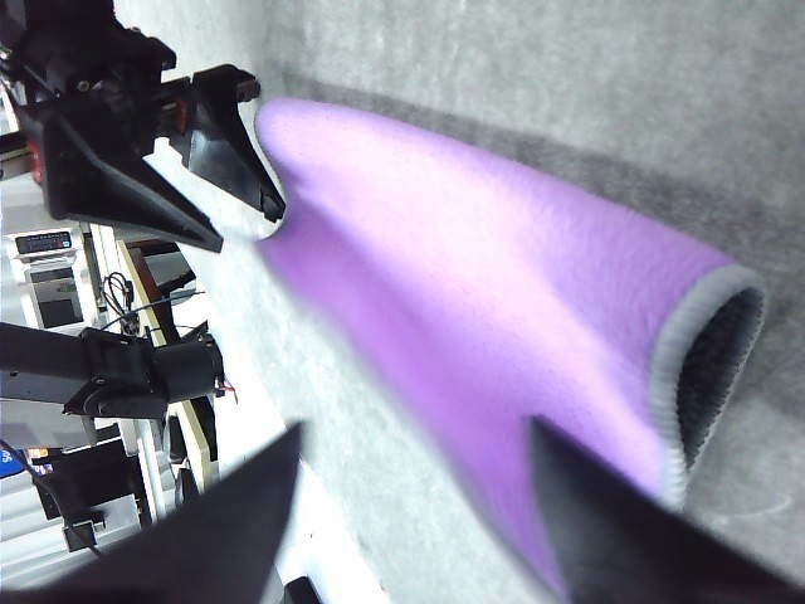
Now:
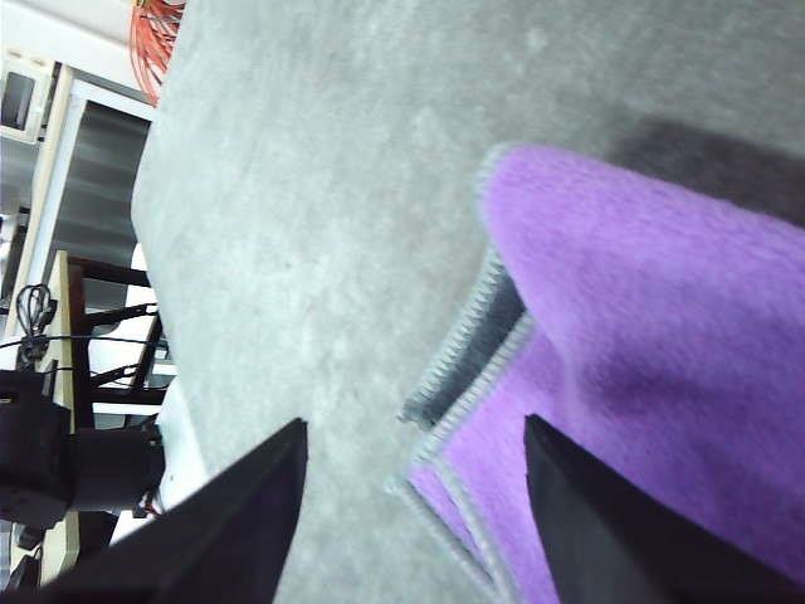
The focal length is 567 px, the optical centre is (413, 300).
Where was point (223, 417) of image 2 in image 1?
[233, 308]
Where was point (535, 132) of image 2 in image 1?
[285, 61]
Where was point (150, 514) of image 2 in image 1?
[226, 390]
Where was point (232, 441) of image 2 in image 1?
[241, 320]
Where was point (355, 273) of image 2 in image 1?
hidden
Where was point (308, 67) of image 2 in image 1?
[190, 40]
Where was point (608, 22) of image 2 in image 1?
out of view
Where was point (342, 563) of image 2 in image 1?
[298, 355]
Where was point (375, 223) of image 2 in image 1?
hidden
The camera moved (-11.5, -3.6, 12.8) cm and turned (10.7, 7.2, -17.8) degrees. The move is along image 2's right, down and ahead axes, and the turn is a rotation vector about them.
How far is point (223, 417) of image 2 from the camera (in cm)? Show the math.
Match in image 1: (233, 308)
Lens distortion: small
Without the rotation = (233, 308) rotated by (-10.7, -7.2, 17.8) degrees = (139, 346)
Shift in x = 139 - 223 = -84 px
Pixels from centre = 139 - 413 = -274 px
Depth = (focal length × move right - pixels from centre × move ahead) / shift = (567 × (-11.5) - (-274) × 12.8) / (-84) = (-6520.5 - (-3507.2)) / (-84) = -3013.3 / (-84) = 35.9 cm
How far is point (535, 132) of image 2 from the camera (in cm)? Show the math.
Match in image 1: (285, 61)
Lens distortion: small
Without the rotation = (285, 61) rotated by (-10.7, -7.2, 17.8) degrees = (281, 135)
Shift in x = 281 - 535 = -254 px
Pixels from centre = 281 - 413 = -132 px
Depth = (focal length × move right - pixels from centre × move ahead) / shift = (567 × (-11.5) - (-132) × 12.8) / (-254) = (-6520.5 - (-1689.6)) / (-254) = -4830.9 / (-254) = 19.0 cm
